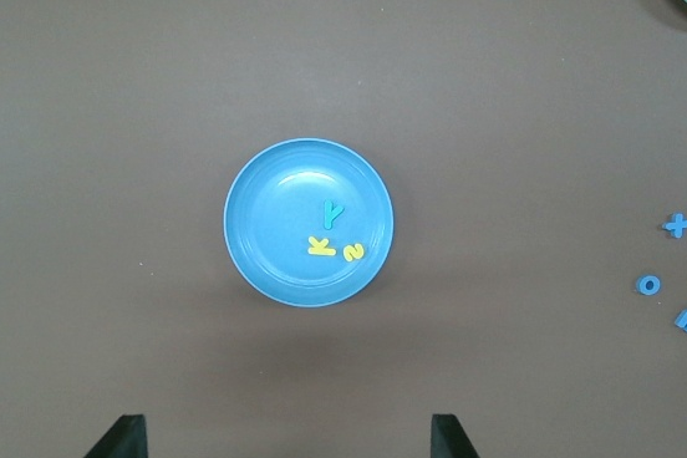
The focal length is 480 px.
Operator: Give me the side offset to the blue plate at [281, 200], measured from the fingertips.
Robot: Left by 0.04 m.
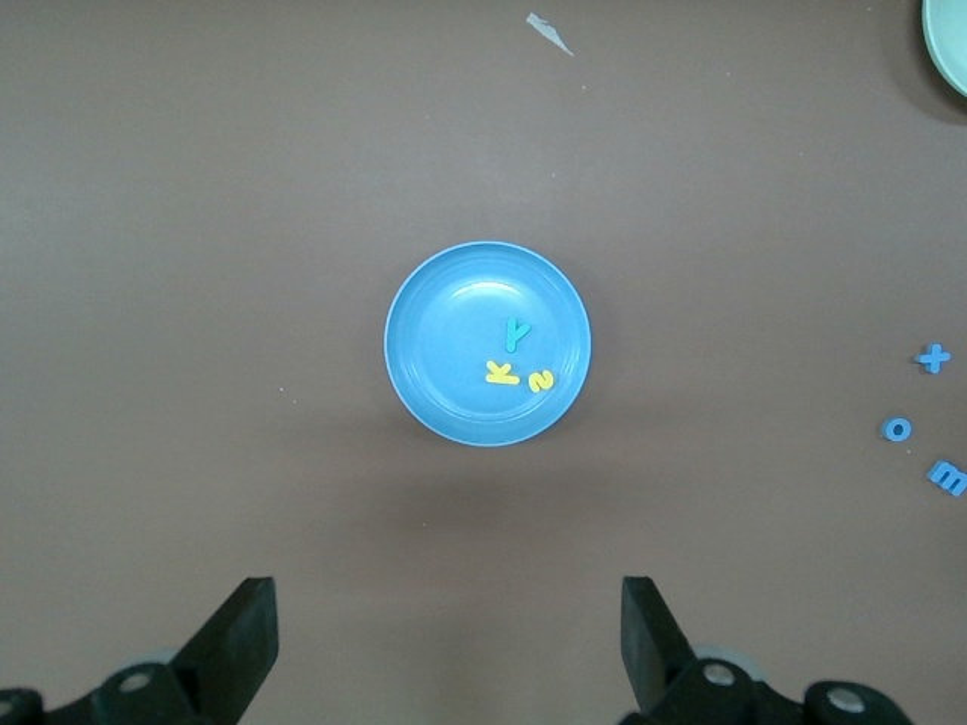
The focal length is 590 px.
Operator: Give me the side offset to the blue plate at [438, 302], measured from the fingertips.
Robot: Left by 0.04 m.
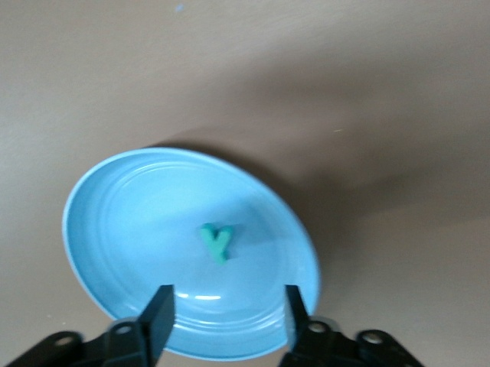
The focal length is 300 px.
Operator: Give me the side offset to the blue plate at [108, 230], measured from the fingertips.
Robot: Left by 0.10 m.
